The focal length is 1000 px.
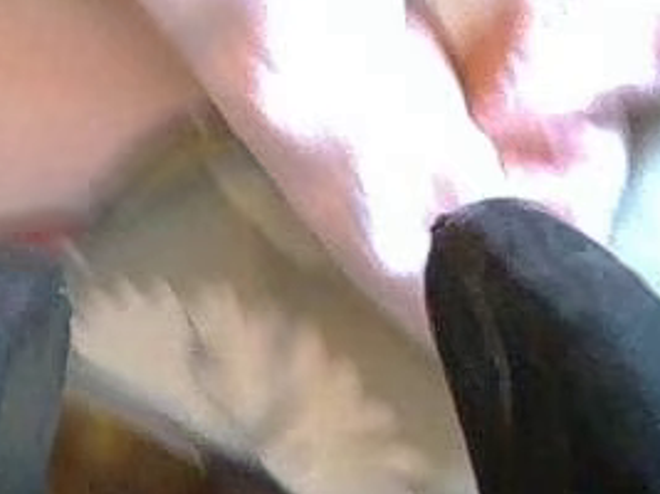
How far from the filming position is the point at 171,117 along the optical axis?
208 mm

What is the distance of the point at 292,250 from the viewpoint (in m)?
0.222

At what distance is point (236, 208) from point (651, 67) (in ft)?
0.300

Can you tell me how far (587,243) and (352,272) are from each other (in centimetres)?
11.9

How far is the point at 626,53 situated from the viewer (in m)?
0.202

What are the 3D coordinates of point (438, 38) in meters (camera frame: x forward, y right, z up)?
(0.189, 0.019, 0.038)

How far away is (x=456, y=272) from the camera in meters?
0.096

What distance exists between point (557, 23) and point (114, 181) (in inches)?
3.90

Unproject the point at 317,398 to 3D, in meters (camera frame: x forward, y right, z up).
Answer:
(0.243, -0.004, -0.038)

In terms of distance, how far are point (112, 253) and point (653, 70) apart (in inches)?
4.97

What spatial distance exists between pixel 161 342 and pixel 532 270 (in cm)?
17.8

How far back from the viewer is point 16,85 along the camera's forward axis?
7.85 inches

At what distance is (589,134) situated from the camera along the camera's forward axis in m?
0.212

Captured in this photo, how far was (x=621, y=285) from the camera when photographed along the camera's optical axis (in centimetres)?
7.6

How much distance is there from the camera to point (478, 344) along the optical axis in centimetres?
9.0

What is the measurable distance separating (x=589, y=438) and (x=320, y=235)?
0.131 m

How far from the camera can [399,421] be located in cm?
23.9

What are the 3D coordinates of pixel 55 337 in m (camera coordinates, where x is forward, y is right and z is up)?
(0.090, -0.026, -0.008)
